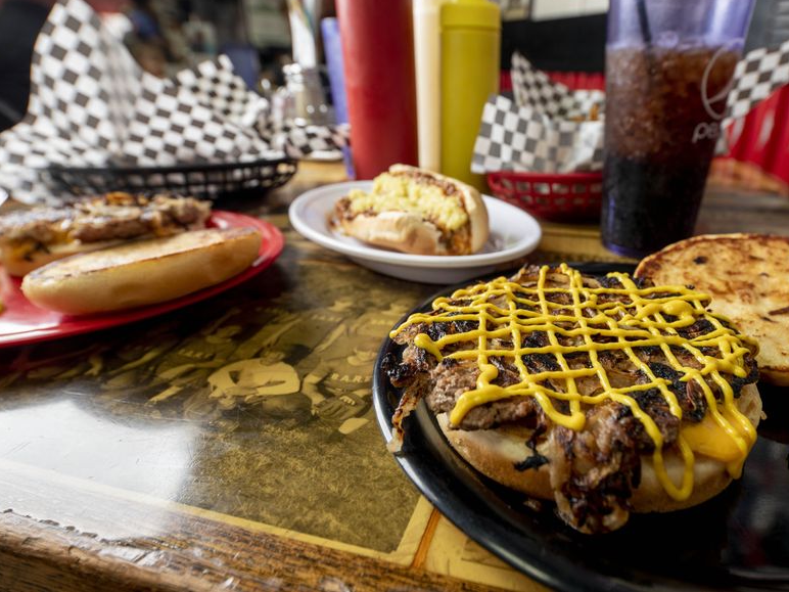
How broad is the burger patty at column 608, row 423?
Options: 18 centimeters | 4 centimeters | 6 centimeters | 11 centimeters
11 centimeters
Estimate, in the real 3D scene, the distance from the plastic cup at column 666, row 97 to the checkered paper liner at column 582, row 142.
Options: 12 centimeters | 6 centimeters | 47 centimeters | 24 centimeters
12 centimeters
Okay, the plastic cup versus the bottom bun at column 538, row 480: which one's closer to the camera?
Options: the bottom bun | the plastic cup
the bottom bun
